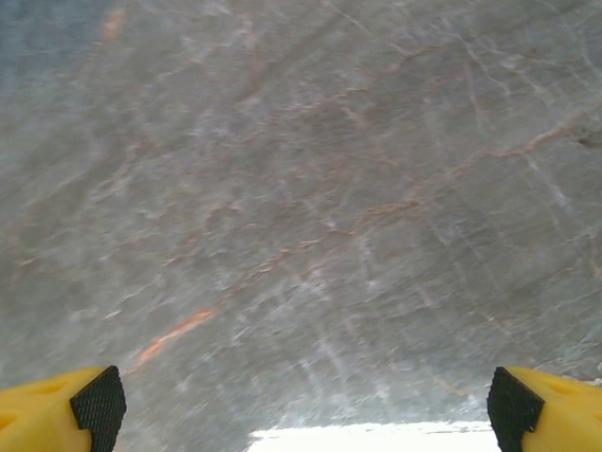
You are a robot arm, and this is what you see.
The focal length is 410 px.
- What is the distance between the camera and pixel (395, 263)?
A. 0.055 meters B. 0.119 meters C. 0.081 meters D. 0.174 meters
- D.
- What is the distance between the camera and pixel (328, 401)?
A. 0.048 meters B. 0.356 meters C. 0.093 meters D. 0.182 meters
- D.
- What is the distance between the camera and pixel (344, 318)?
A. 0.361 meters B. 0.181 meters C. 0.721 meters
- B.
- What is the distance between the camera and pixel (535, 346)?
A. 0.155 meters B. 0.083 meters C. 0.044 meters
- A.
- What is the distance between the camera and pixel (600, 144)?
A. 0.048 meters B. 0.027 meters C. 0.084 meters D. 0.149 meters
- D.
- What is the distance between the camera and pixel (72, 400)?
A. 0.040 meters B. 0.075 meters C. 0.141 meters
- B.
